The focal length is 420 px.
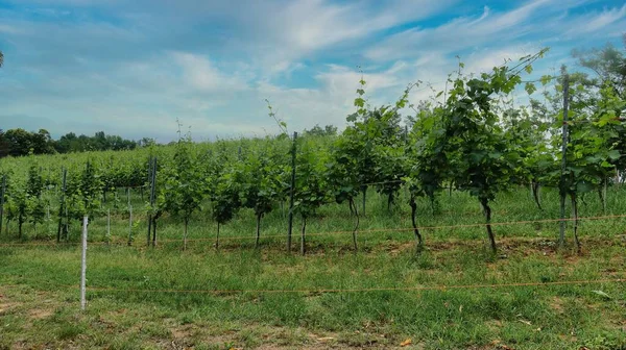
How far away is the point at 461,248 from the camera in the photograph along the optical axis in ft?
21.7

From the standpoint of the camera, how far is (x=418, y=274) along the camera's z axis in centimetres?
543

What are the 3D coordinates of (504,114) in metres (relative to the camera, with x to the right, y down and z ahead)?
(4.33, -1.38, 9.59)

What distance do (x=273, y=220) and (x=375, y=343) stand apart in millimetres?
7314

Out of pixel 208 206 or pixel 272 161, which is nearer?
pixel 272 161

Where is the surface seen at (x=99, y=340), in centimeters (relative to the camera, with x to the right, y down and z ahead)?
(-203, 157, 404)

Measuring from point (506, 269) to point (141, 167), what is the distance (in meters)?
16.1

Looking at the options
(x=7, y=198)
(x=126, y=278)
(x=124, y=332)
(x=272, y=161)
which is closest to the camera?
(x=124, y=332)

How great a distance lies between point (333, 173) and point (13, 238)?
393 inches

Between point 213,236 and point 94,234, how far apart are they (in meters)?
4.00

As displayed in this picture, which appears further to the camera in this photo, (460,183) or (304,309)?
(460,183)

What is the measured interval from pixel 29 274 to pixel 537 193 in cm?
1049

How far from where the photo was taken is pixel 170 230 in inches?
428

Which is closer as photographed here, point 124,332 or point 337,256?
point 124,332

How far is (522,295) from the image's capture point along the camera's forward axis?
439cm

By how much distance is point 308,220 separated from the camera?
10133mm

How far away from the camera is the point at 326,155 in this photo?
7441 mm

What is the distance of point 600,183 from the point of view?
6695mm

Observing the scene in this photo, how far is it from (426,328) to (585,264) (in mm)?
2776

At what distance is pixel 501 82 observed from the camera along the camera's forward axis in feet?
18.7

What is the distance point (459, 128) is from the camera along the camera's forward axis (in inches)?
233

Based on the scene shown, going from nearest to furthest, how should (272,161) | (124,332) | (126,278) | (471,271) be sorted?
(124,332) < (471,271) < (126,278) < (272,161)

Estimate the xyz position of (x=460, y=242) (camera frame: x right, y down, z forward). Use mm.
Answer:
(2432, 1109, 6984)
